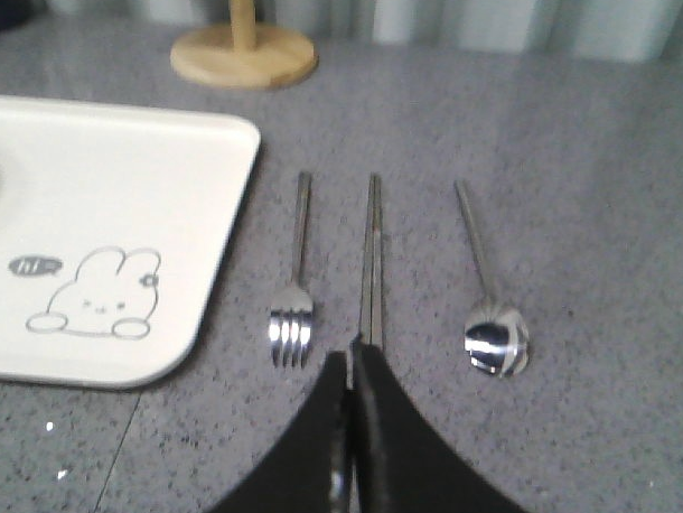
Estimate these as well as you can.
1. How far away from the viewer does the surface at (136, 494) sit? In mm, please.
The camera is 250 millimetres from the surface at (136, 494).
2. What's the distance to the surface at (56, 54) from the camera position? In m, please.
About 0.548 metres from the camera.
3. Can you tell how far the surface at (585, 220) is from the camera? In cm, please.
Maybe 40.4 centimetres.
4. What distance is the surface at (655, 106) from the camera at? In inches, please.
Looks like 21.2 inches.
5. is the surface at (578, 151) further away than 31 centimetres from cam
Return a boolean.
True
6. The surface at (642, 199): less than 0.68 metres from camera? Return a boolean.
True
